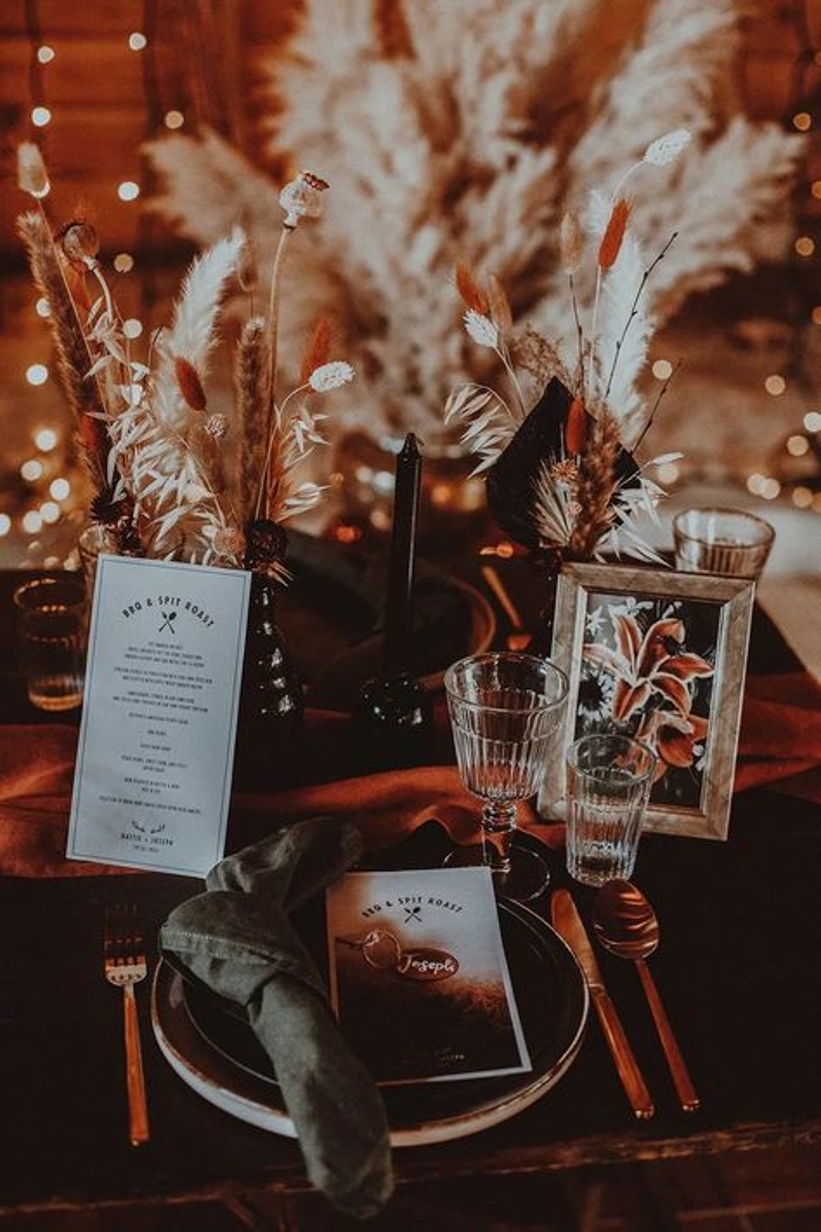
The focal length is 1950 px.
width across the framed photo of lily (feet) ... 0.4
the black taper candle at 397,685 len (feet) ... 0.8
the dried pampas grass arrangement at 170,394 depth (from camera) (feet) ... 4.6
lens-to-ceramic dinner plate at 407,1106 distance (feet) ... 3.8
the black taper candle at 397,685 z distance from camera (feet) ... 4.7
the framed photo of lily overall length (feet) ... 0.7
